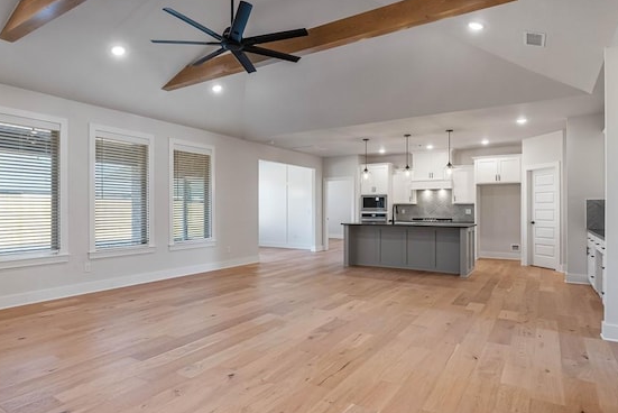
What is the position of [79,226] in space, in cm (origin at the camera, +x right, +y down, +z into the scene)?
(-321, 28, 521)

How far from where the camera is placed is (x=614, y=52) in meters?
3.34

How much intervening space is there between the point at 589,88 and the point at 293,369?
4.73m

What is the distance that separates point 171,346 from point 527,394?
2.72 meters

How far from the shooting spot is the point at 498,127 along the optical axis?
21.8 ft

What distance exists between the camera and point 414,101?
18.0 feet

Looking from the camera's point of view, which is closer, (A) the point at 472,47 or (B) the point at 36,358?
(B) the point at 36,358

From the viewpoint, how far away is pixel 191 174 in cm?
691

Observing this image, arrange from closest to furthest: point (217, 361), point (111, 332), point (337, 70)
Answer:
point (217, 361) → point (111, 332) → point (337, 70)

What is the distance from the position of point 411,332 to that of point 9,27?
4.87 metres

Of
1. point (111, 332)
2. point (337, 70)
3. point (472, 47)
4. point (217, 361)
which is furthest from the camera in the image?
point (337, 70)

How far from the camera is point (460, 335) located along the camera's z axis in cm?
345

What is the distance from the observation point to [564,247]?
22.7 ft

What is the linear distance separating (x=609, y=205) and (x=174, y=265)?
19.9 ft

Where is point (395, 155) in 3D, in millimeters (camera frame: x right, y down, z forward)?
(2354, -1383, 10159)

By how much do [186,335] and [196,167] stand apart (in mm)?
4153

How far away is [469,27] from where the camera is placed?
3.90 meters

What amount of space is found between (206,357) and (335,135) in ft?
17.6

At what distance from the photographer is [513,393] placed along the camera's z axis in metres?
2.36

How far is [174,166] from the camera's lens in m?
6.59

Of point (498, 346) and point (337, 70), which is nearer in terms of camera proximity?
point (498, 346)

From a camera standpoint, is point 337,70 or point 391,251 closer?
point 337,70

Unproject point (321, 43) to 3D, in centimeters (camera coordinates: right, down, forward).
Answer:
(14, -188, 434)
